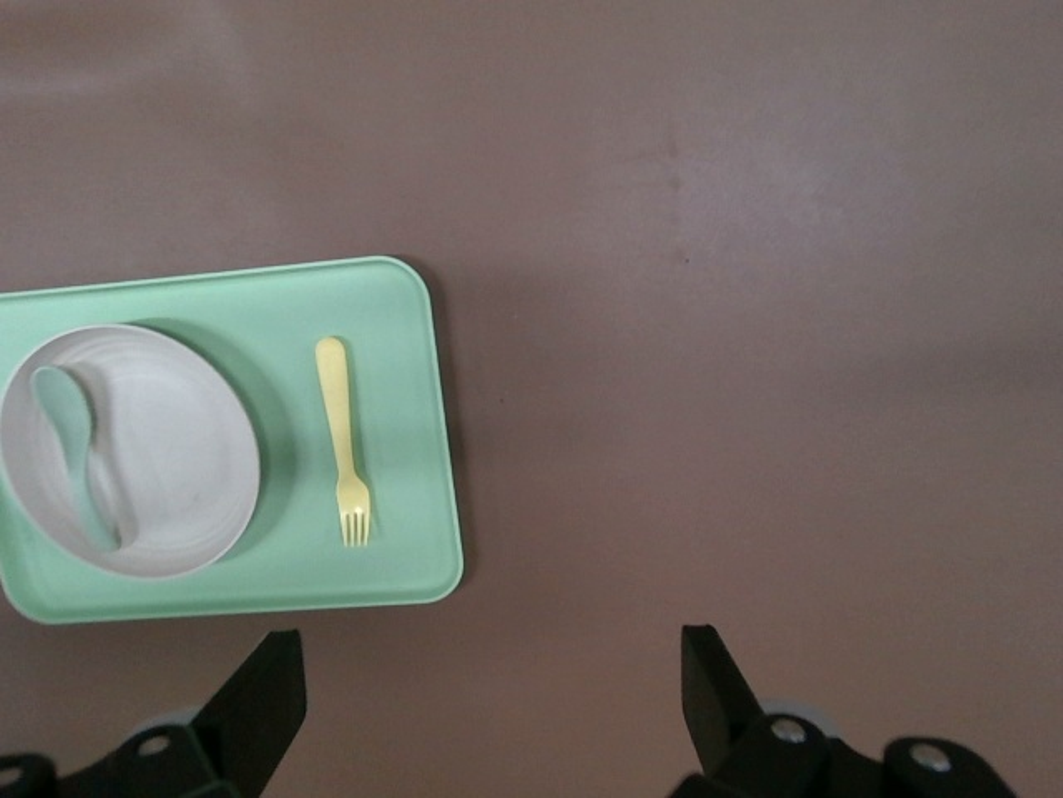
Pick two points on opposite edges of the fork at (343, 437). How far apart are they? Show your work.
Real span ≈ 16.3 cm
Edge pixels: (329, 337), (360, 546)
Apparent span = √((360 - 329)² + (546 - 337)²) = 211 px
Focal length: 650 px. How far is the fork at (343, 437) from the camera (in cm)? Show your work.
Depth = focal length · real span / apparent span = 650 · 16.3 / 211 = 50.2 cm
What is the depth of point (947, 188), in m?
0.420
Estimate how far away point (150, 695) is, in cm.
54.8
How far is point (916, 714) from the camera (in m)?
0.514
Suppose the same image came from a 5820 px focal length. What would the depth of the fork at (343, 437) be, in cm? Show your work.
Depth = focal length · real span / apparent span = 5820 · 16.3 / 211 = 449.6 cm
